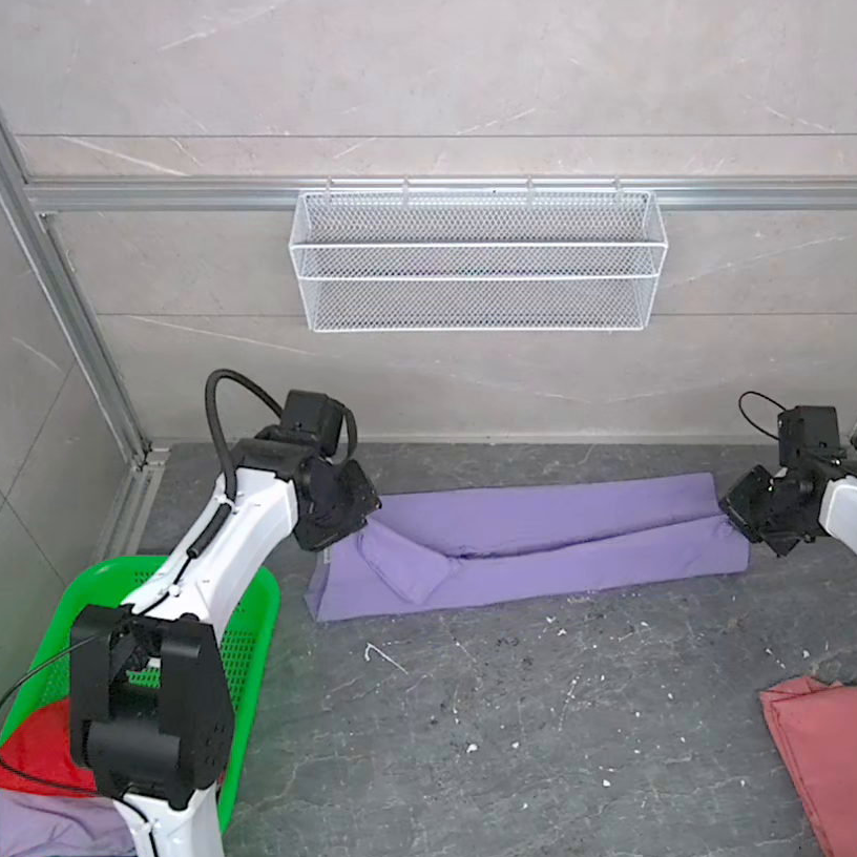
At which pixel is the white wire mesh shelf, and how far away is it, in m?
(594, 268), 0.898 m
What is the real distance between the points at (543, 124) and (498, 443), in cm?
48.9
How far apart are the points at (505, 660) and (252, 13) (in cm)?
78.2
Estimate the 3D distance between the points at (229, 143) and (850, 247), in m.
0.79
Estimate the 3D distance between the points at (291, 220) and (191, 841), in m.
0.65
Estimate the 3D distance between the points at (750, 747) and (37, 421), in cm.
99.2
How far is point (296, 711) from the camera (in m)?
0.94
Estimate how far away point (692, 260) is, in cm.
101.1
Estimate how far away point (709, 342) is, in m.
1.12
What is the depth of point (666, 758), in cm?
90.2
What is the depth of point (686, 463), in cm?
120.7
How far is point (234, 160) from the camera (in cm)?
91.2
